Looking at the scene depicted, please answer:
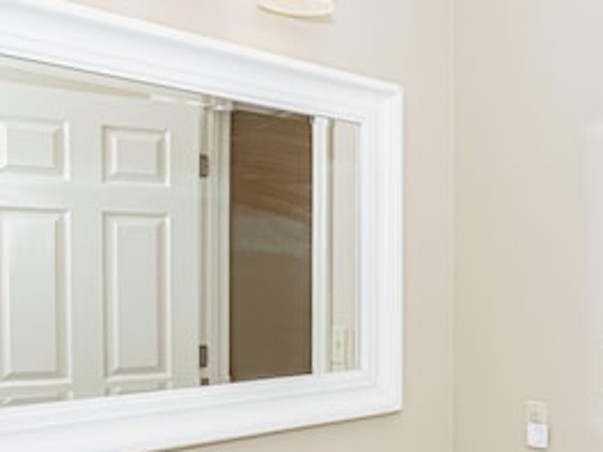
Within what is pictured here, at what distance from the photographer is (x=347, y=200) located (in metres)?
1.91

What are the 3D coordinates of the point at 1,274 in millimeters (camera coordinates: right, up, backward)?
(-488, -87, -1449)

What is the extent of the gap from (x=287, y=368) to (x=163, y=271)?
0.36 metres

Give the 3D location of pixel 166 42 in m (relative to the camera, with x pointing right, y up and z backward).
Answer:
(-0.24, 0.33, -1.63)

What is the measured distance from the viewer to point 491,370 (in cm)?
198

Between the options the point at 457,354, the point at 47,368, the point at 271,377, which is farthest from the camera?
the point at 457,354

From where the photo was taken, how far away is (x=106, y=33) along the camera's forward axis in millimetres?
1568

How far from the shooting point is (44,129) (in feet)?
4.95

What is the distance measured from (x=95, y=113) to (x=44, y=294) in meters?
0.34

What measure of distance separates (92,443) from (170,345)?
24cm

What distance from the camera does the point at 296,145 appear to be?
1.83 metres

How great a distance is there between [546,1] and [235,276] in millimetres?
977

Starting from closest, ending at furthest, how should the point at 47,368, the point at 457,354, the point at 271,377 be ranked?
the point at 47,368 → the point at 271,377 → the point at 457,354

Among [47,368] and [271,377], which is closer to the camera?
[47,368]

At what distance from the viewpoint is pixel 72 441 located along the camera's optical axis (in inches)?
57.9

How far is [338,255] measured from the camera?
1891 mm

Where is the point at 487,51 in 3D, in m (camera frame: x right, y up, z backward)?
(0.47, 0.43, -2.05)

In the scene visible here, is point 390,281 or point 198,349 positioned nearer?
point 198,349

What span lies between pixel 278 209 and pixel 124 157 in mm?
356

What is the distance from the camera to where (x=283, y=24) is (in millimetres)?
1820

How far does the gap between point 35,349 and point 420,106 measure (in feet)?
3.56

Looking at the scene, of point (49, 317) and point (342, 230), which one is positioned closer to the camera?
point (49, 317)

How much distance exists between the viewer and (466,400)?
2.04 metres
